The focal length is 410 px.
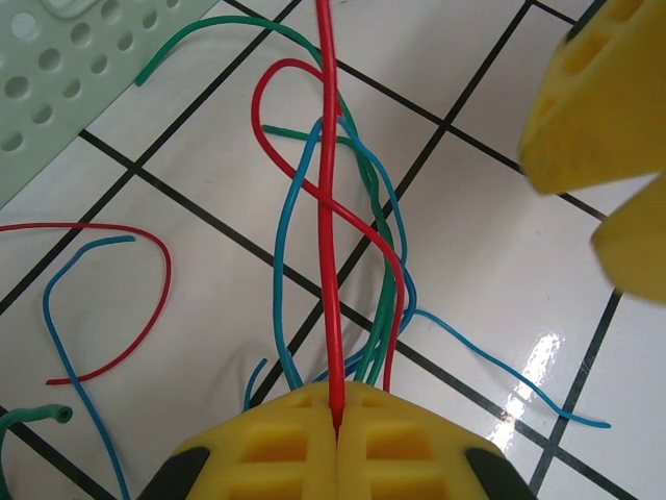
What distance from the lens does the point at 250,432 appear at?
0.231ft

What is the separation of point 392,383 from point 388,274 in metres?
0.042

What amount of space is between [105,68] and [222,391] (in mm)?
138

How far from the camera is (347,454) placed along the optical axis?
6.3cm

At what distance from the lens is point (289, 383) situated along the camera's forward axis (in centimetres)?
15.0

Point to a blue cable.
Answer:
(279, 250)

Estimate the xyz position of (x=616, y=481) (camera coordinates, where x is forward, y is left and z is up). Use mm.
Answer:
(149, -104, -83)

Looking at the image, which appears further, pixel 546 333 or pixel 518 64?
pixel 518 64

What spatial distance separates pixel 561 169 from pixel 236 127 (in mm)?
139

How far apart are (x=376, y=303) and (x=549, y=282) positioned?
2.93 inches

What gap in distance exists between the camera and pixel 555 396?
15.7cm

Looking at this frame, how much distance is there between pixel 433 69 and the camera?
203 millimetres

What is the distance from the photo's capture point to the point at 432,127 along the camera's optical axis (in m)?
0.192

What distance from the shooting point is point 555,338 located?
164mm

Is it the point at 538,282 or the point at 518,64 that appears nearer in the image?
the point at 538,282

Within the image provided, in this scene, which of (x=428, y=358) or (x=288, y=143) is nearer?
(x=428, y=358)

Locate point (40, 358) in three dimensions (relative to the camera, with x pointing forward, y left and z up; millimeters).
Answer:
(150, 107, -39)

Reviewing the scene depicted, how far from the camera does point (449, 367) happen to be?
0.158 metres
